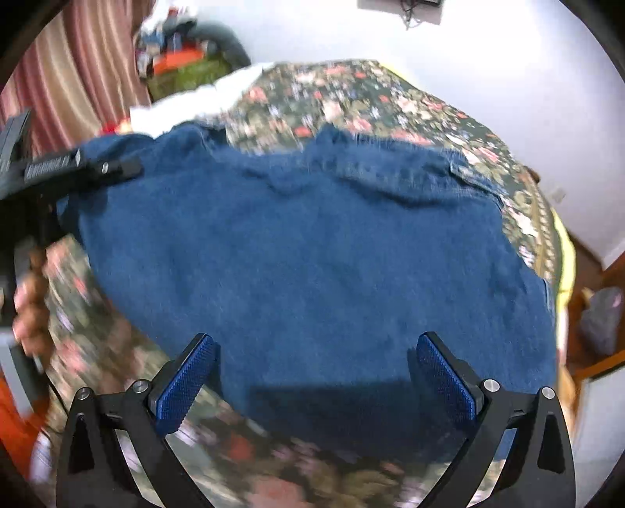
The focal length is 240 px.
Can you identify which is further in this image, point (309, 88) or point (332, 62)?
point (332, 62)

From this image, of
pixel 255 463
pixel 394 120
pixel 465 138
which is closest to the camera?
pixel 255 463

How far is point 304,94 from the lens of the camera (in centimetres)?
42.1

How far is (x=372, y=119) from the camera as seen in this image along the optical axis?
0.429m

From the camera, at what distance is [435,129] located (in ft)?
1.265

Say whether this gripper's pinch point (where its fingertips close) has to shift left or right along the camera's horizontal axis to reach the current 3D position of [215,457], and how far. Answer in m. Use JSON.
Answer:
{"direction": "left", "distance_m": 0.070}

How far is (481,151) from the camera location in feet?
1.065

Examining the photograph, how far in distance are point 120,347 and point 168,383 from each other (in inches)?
8.41

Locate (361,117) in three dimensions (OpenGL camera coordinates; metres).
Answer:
(0.097, 0.306, -0.431)

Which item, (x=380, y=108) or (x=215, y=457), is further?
(x=380, y=108)

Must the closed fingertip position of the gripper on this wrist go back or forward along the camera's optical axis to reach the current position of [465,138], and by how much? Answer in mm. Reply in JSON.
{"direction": "forward", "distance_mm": 233}

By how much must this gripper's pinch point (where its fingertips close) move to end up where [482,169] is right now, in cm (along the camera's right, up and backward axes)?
(26.1, 18.3, -16.0)

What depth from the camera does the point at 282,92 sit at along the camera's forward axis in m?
0.434

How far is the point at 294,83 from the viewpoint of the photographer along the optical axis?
456mm

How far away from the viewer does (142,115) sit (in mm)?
402

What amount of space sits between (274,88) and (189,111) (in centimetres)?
21.6

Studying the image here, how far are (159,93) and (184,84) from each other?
0.237m

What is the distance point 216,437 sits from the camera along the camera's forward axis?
125 mm

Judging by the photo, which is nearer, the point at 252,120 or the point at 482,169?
the point at 482,169

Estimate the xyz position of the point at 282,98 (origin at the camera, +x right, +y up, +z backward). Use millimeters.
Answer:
(-68, 347, -419)

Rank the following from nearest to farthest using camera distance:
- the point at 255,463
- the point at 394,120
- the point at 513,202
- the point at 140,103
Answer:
1. the point at 255,463
2. the point at 513,202
3. the point at 394,120
4. the point at 140,103

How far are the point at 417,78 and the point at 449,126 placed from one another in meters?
0.879

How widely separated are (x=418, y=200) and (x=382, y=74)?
19.92 inches

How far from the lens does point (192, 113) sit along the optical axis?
0.444m

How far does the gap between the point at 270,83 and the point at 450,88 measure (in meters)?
1.003

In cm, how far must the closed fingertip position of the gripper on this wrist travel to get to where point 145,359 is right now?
17.9

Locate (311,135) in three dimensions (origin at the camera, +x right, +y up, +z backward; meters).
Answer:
(-0.006, 0.219, -0.370)
